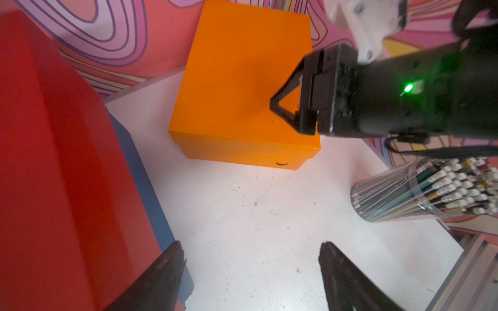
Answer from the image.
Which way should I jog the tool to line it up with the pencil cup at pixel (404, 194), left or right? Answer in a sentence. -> For the pencil cup at pixel (404, 194), it's right.
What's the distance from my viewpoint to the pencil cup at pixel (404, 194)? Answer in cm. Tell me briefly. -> Roughly 26.6cm.
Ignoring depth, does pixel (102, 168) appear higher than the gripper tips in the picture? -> Yes.
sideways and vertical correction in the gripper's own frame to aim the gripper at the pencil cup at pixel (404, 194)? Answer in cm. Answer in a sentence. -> It's 23.7cm to the right and 8.5cm down in the gripper's frame.
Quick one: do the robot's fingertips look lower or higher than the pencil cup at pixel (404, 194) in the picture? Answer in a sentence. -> In the picture, the robot's fingertips appear lower than the pencil cup at pixel (404, 194).
